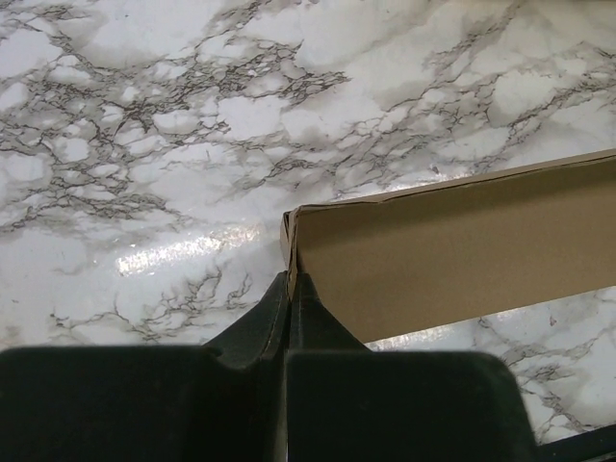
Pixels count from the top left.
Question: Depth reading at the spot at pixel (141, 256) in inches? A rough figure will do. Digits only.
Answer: 13

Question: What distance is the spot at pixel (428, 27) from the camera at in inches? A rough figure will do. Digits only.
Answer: 14

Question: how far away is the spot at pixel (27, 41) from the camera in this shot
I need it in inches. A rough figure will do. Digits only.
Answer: 13

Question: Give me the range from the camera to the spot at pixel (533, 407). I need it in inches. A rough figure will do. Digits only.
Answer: 14

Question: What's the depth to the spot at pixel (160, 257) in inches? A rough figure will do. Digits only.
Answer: 13

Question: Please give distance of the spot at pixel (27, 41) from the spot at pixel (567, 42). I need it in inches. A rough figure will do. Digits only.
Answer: 20

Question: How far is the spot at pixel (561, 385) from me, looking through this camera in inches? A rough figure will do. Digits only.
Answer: 14

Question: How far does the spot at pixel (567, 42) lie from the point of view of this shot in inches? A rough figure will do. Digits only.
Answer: 15

